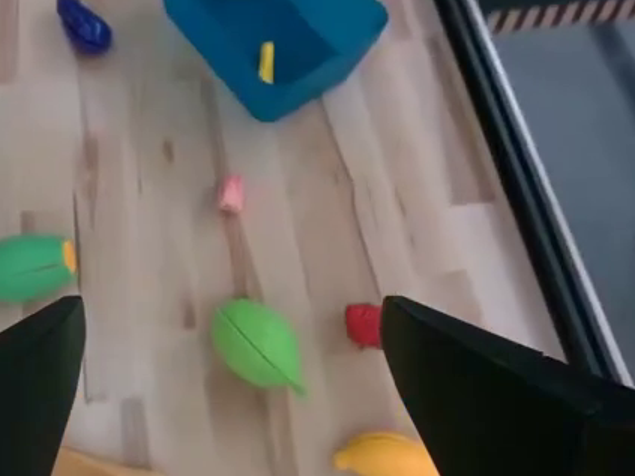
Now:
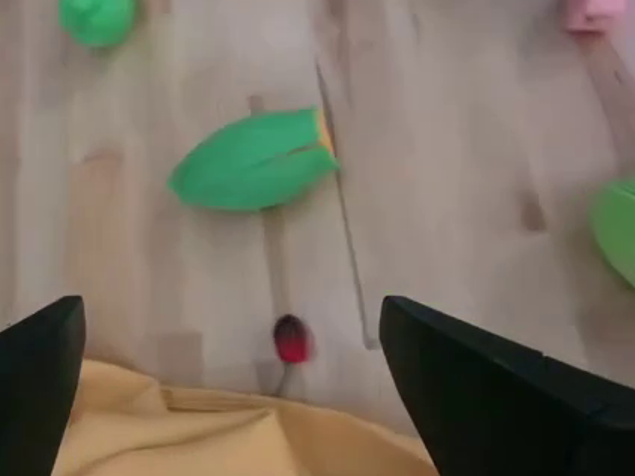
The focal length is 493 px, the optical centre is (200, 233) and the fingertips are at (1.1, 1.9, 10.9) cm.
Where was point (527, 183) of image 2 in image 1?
[188, 298]
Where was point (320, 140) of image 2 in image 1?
[65, 261]
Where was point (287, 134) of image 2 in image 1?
[44, 254]
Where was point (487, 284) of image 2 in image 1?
[160, 360]
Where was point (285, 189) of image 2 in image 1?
[40, 290]
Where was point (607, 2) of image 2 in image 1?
[232, 199]
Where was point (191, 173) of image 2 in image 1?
out of view
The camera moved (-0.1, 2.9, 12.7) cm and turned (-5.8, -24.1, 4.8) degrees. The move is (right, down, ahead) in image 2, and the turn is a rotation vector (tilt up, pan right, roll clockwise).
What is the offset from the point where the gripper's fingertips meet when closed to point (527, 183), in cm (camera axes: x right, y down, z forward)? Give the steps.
Match in image 1: (188, 298)
Lens distortion: small
Corrected for the turn = (188, 298) rotated by (5.8, 24.1, -4.8) degrees = (409, 242)
Shift in x = 409 − 527 = -118 px
Pixels from centre = 409 − 200 = 209 px
Depth = (focal length × move right − pixels from centre × move ahead) ÷ shift = (493 × (-0.1) − 209 × 12.7) ÷ (-118) = (-49.3 − 2654.3) ÷ (-118) = -2703.6 ÷ (-118) = 22.9 cm
Right of the camera ≈ 15.4 cm
Down from the camera ≈ -2.3 cm
Offset = (right, down, depth) − fingertips = (15.4, -2.3, 22.9) − (1.1, 1.9, 10.9) = (14.3, -4.2, 12.0) cm
Between the fingers? no
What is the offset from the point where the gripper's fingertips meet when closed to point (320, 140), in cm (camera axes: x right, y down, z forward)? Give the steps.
Match in image 1: (65, 261)
Lens distortion: small
Corrected for the turn = (65, 261) rotated by (5.8, 24.1, -4.8) degrees = (277, 213)
Shift in y = 213 − 140 = 73 px
Pixels from centre = 213 − 233 = -20 px
Depth = (focal length × move down − pixels from centre × move ahead) ÷ shift = (493 × 2.9 − (-20) × 12.7) ÷ 73 = (1429.7 − (-254)) ÷ 73 = 1683.7 ÷ 73 = 23.1 cm
Right of the camera = (x − centre x) × depth ÷ focal length = (320 − 200) × 23.1 ÷ 493 = 5.6 cm
Down from the camera = (y − centre y) × depth ÷ focal length = (140 − 233) × 23.1 ÷ 493 = -4.4 cm
Offset = (right, down, depth) − fingertips = (5.6, -4.4, 23.1) − (1.1, 1.9, 10.9) = (4.5, -6.3, 12.2) cm
Between the fingers? no
